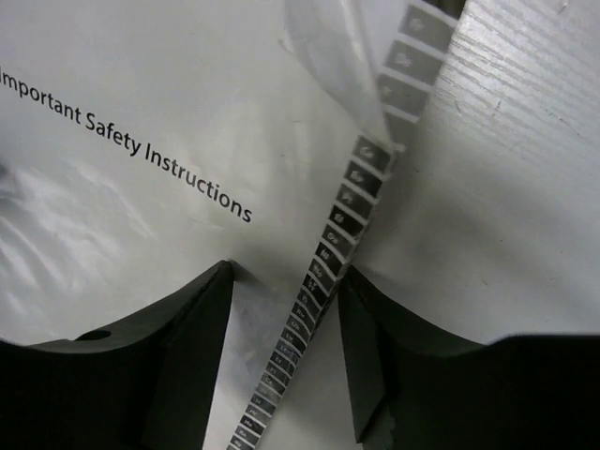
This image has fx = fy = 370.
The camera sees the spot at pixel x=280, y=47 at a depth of 4.0 inches.
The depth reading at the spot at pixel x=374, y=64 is 3.4 inches.
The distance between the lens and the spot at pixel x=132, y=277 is 6.8 inches.
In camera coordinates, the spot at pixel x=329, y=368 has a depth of 6.6 inches.
